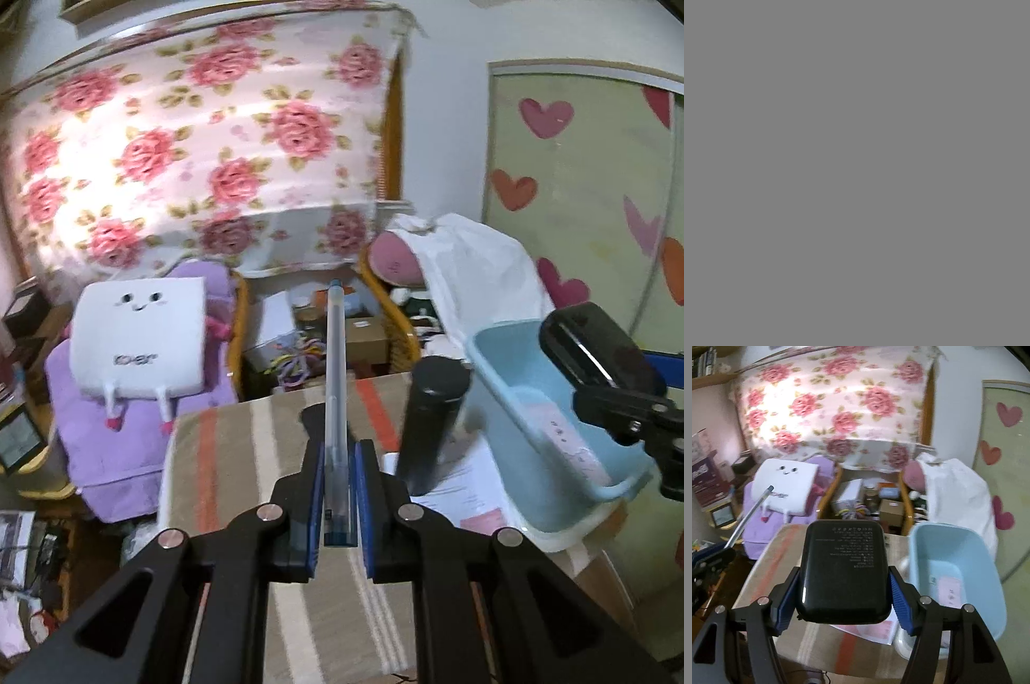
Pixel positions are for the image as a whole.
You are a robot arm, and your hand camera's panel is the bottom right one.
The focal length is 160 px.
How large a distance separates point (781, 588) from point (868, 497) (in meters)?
0.989

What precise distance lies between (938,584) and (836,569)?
41.8 cm

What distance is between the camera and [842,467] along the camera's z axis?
3.614 ft

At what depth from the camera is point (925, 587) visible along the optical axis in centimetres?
41.6

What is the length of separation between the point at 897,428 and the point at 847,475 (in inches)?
19.40

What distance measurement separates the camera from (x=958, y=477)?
748 millimetres

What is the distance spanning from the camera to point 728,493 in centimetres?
76.6

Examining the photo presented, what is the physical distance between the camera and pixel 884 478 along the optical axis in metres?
1.142

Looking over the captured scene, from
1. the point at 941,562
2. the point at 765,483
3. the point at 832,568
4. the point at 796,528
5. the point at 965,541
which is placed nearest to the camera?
the point at 832,568

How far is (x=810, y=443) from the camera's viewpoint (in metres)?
1.007

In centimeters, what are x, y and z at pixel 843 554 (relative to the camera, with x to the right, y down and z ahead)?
(-1.1, 2.5, 10.2)

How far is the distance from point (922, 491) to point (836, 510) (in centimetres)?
48.9

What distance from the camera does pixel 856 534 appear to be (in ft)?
0.366

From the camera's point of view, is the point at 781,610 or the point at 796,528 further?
the point at 796,528

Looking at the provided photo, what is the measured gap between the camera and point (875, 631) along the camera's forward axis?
321 mm

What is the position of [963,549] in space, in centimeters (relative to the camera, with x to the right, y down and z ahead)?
(33.7, 10.4, 43.3)

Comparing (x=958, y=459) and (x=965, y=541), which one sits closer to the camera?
(x=965, y=541)
